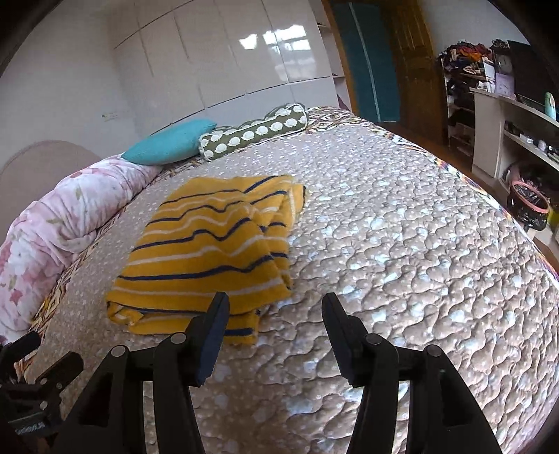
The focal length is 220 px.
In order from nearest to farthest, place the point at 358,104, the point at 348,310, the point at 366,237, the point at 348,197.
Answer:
the point at 348,310 < the point at 366,237 < the point at 348,197 < the point at 358,104

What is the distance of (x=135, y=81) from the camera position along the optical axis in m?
1.392

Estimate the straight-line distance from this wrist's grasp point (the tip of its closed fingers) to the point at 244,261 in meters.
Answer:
0.051

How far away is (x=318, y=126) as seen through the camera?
2.368ft

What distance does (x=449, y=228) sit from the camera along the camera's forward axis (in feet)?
0.584

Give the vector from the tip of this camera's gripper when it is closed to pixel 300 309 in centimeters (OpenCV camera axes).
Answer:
(1.9, 2.1, 4.1)

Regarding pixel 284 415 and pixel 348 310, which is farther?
pixel 348 310

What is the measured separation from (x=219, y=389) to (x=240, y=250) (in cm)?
11.4

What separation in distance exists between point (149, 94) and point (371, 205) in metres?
2.403

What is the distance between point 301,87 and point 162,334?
7.126 feet

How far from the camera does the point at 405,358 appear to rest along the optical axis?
6.3cm

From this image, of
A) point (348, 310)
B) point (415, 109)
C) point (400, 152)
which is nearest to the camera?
point (348, 310)

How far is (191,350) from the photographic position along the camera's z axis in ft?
0.224

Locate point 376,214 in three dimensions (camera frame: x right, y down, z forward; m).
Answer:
(0.119, -0.030, 0.232)

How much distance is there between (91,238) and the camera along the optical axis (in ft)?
1.713

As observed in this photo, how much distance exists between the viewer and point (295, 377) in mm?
127

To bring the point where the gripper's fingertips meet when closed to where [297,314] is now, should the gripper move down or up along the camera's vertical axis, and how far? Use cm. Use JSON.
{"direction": "down", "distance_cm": 2.4}

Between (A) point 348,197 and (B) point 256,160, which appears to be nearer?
(A) point 348,197

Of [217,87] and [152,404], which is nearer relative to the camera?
[152,404]

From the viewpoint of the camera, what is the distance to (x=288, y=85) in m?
1.639

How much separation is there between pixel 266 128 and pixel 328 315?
71.0 cm

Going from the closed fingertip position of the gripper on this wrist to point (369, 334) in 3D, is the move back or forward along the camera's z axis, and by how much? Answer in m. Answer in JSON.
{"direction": "back", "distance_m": 0.055}

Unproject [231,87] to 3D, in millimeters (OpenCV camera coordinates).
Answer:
(-416, -1452, 1617)

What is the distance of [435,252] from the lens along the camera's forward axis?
16.5 cm

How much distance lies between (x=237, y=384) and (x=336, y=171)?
0.346 m

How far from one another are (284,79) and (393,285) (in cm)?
211.7

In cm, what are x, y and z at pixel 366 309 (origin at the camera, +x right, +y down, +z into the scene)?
(7.1, 5.4, 15.2)
